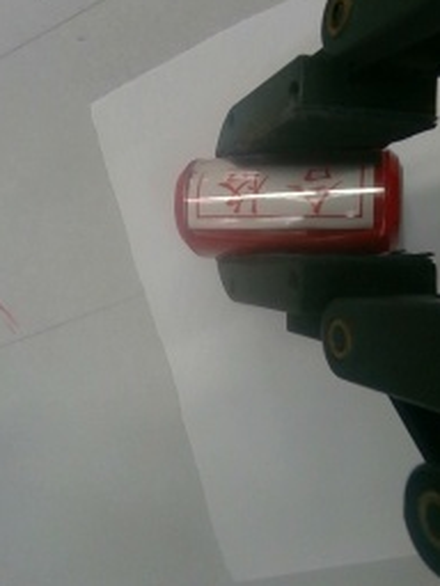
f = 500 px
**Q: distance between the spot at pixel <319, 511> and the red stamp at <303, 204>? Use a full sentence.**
The direct distance between the spot at pixel <319, 511> and the red stamp at <303, 204> works out to 8.7 cm.

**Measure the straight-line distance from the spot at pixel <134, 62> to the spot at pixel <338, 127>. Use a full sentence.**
The segment joining the spot at pixel <134, 62> and the spot at pixel <338, 127> has a length of 9.5 cm.

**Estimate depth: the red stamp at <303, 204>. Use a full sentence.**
Along the camera's viewing axis, the red stamp at <303, 204> is 8.7 cm out.

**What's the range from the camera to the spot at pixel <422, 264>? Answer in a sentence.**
The camera's distance to the spot at pixel <422, 264> comes out to 7.6 cm.

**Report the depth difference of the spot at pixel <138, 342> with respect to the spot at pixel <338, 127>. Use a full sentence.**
Subtracting the depth of the spot at pixel <338, 127> from that of the spot at pixel <138, 342> gives 7.4 cm.

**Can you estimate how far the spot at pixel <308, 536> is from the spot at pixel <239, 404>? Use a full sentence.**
Measured point to point, the spot at pixel <239, 404> and the spot at pixel <308, 536> are 3.8 cm apart.

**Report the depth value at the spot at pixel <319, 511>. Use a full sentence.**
The distance between the lens and the spot at pixel <319, 511> is 13.4 cm.

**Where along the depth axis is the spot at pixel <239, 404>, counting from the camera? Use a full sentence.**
In camera coordinates, the spot at pixel <239, 404> has a depth of 14.0 cm.

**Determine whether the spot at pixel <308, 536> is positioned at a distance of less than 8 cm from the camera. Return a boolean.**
False

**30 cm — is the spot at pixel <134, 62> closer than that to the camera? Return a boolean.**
True

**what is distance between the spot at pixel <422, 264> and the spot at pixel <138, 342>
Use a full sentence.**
The straight-line distance between the spot at pixel <422, 264> and the spot at pixel <138, 342> is 9.4 cm.

